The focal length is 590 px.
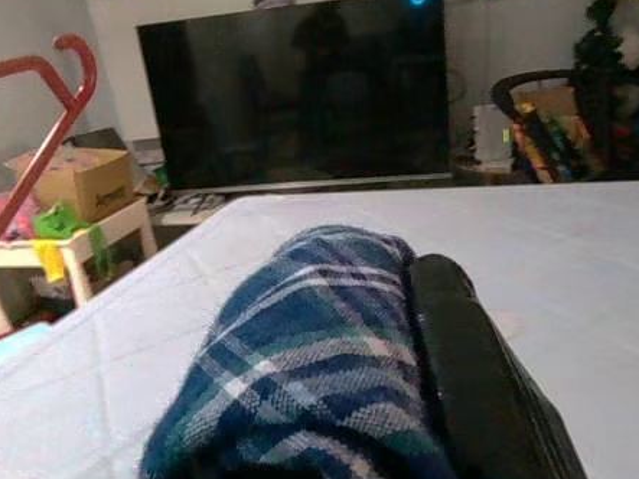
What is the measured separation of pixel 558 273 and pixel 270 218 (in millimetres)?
400

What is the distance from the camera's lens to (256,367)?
62 millimetres

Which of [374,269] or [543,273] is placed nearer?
[374,269]

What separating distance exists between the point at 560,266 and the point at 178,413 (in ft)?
1.65

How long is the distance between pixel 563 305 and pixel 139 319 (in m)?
0.35

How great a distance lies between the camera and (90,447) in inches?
13.67

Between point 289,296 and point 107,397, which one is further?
point 107,397

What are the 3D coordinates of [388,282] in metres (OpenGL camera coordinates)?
(0.009, -0.006, -0.077)

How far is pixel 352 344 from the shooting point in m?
0.06

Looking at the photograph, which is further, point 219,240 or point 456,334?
point 219,240

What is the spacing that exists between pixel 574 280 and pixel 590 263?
0.140 feet

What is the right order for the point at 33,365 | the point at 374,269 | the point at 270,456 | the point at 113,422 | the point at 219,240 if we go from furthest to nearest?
the point at 219,240, the point at 33,365, the point at 113,422, the point at 374,269, the point at 270,456

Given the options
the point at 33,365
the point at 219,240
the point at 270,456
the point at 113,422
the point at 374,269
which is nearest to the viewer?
the point at 270,456

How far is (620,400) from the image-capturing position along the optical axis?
33.0 cm

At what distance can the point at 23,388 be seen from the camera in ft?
1.39

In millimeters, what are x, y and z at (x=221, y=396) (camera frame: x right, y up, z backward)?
(-10, -16, -61)

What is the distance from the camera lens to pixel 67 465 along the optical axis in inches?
13.20

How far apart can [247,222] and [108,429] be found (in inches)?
17.15

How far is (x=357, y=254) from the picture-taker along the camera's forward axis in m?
0.08

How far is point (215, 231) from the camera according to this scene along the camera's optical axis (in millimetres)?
756

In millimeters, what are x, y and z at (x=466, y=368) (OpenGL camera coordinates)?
(17, -15, -65)

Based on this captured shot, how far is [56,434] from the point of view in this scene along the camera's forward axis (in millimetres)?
364
